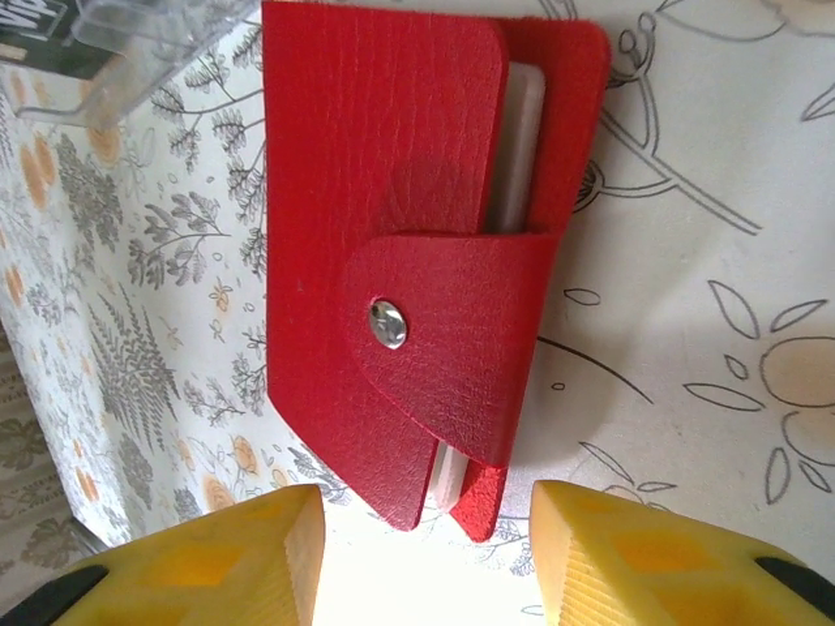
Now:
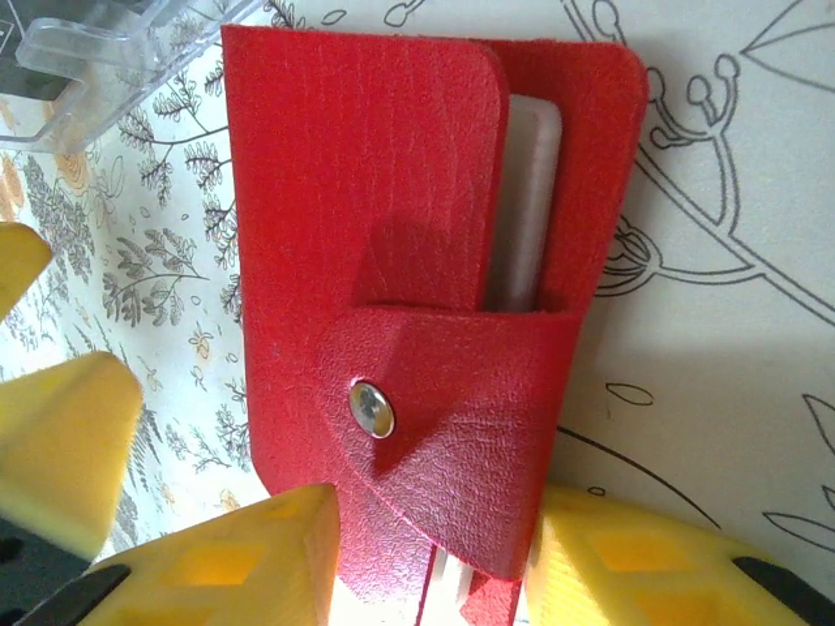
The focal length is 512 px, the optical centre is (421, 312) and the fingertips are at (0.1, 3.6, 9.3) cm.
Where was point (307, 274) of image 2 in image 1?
[332, 213]
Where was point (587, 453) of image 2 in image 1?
[549, 352]
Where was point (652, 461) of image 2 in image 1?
[600, 352]
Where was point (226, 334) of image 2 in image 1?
[244, 285]
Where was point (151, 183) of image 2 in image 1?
[180, 150]
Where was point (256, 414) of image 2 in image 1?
[276, 348]
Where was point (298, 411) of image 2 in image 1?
[317, 339]
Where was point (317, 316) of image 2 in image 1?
[340, 248]
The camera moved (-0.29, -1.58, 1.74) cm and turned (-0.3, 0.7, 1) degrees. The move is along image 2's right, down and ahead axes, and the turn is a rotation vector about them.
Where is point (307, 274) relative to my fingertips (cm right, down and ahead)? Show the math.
Same point in image 1: (332, 213)
Lens distortion: small
Without the rotation = (332, 213) rotated by (0.3, -0.7, -1) degrees = (324, 212)
Shift in y = 212 − 274 = -62 px
Pixels from centre = 212 − 312 = -100 px
Depth = (focal length × move down − pixels from centre × move ahead) / shift = (512 × (-1.58) − (-100) × 1.74) / (-62) = (-808.96 − (-174)) / (-62) = -634.96 / (-62) = 10.2 cm
Right of the camera = (x − centre x) × depth / focal length = (307 − 421) × 10.2 / 512 = -2.3 cm
Down from the camera = (y − centre y) × depth / focal length = (274 − 312) × 10.2 / 512 = -0.8 cm
Offset = (right, down, depth) − fingertips = (-2.3, -0.8, 10.2) − (0.1, 3.6, 9.3) = (-2.4, -4.4, 0.9) cm
Would the fingertips close on that exact spot? no
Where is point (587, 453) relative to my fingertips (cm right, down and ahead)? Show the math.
Same point in image 1: (549, 352)
Lens distortion: small
Without the rotation = (549, 352) rotated by (0.3, -0.7, -1) degrees = (543, 347)
Shift in y = 347 − 453 = -106 px
Pixels from centre = 347 − 312 = 35 px
Depth = (focal length × move down − pixels from centre × move ahead) / shift = (512 × (-1.58) − 35 × 1.74) / (-106) = (-808.96 − 60.9) / (-106) = -869.86 / (-106) = 8.2 cm
Right of the camera = (x − centre x) × depth / focal length = (587 − 421) × 8.2 / 512 = 2.7 cm
Down from the camera = (y − centre y) × depth / focal length = (453 − 312) × 8.2 / 512 = 2.3 cm
Offset = (right, down, depth) − fingertips = (2.7, 2.3, 8.2) − (0.1, 3.6, 9.3) = (2.6, -1.3, -1.1) cm
Would the fingertips close on that exact spot? maybe
